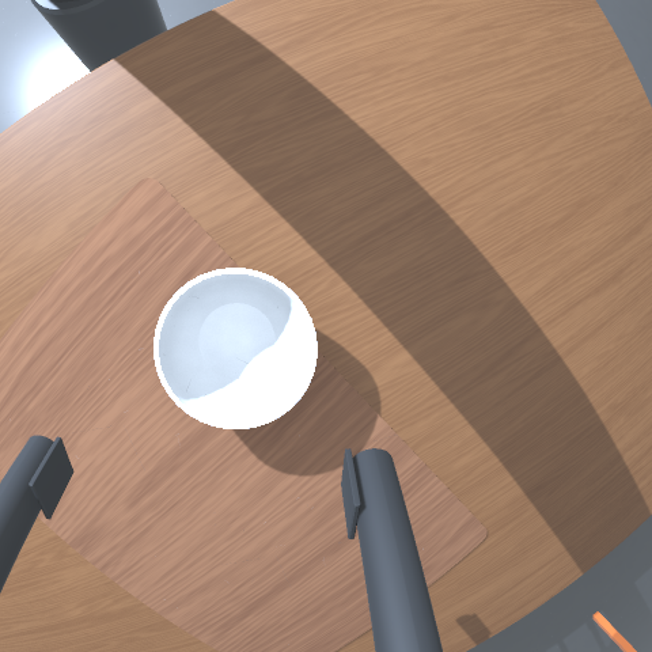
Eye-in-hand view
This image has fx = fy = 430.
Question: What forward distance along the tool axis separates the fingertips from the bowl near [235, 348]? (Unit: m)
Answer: Approximately 0.165 m.

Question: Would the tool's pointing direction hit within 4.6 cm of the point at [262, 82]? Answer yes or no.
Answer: No.

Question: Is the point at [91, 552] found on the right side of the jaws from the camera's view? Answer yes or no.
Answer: No.

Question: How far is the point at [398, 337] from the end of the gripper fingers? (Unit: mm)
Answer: Approximately 213 mm.

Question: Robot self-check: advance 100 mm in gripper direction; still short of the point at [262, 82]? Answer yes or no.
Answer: Yes.

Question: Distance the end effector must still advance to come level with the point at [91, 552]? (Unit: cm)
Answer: Approximately 10.7 cm.

